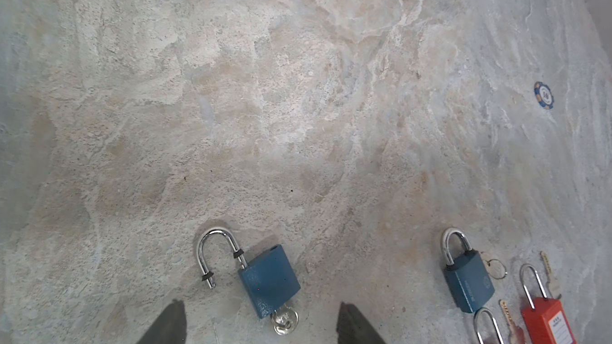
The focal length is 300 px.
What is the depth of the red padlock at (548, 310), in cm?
32.2
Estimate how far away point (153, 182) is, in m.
0.221
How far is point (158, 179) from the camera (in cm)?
22.3
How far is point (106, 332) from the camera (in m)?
0.190
